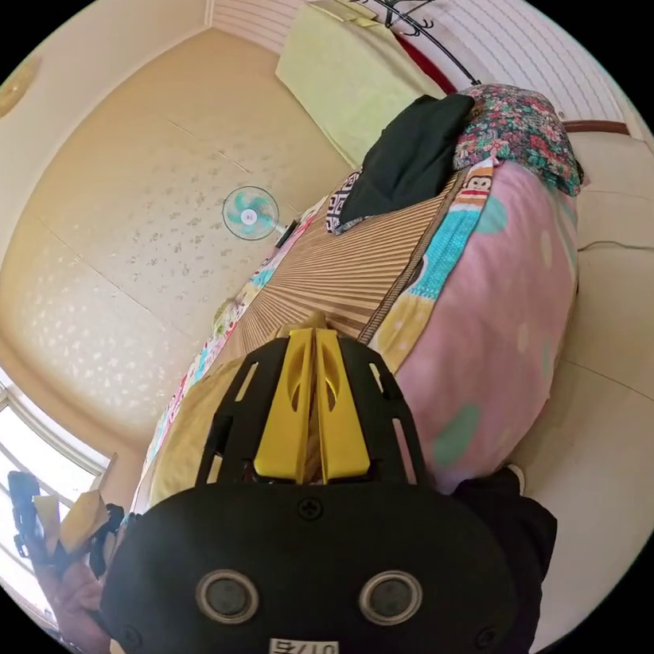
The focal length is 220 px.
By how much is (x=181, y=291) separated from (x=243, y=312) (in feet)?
2.330

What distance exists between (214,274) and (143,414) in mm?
1346

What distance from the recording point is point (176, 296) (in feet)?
4.422

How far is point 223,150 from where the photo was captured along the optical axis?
1.204 metres

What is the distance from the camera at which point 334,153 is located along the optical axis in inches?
58.93

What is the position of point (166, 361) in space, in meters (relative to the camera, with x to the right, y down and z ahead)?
(-1.216, 0.254, 1.405)

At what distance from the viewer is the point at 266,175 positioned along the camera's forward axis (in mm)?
1374

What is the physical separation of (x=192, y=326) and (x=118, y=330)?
24.37 inches

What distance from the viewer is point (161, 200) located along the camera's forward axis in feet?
3.742

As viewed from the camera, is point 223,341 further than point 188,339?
No

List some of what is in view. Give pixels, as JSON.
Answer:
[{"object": "yellow long sleeve", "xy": [182, 433]}]

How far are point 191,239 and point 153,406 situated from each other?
1.366 m

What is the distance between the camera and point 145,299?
1255 mm

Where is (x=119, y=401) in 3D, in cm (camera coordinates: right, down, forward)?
(-171.3, 60.2, 127.4)

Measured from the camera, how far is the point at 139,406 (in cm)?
136.1

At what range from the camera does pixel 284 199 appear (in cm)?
146.7
